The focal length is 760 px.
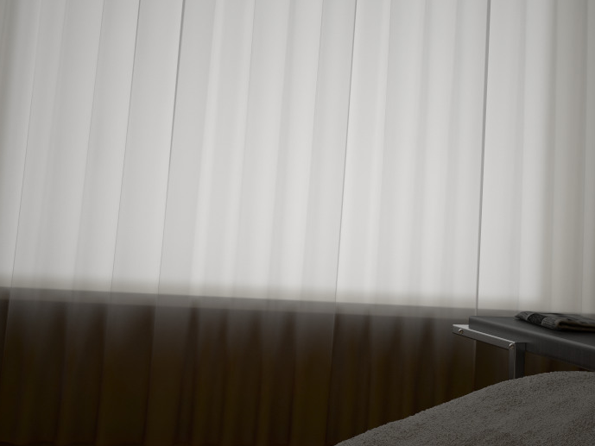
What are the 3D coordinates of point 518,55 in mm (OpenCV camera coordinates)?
(728, -551, 2457)

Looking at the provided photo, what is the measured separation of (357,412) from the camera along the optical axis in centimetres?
242

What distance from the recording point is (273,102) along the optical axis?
7.83 ft

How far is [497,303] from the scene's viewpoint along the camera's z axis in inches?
97.6

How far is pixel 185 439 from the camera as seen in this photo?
2.37 metres

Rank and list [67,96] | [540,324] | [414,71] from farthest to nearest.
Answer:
[414,71]
[67,96]
[540,324]

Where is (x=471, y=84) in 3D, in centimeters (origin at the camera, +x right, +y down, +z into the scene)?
(57, -45, 245)

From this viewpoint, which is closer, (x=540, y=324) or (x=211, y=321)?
(x=540, y=324)

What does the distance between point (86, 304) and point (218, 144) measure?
0.61m

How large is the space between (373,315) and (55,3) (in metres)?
1.36

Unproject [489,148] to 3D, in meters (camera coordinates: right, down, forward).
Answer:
(0.63, -0.24, 2.48)

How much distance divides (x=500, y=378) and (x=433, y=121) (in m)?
0.85

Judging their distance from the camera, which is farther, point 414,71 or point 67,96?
point 414,71

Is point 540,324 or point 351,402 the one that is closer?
point 540,324

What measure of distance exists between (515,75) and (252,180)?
3.07 ft

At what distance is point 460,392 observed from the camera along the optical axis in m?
2.43

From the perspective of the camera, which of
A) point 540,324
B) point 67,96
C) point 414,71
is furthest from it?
point 414,71

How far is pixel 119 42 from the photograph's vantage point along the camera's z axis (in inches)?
91.6

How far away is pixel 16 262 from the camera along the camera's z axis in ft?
7.47

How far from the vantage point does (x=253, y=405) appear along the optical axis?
237 centimetres

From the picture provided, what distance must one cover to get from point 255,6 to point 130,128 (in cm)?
54

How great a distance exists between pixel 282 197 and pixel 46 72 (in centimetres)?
80

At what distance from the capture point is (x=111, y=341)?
7.48ft
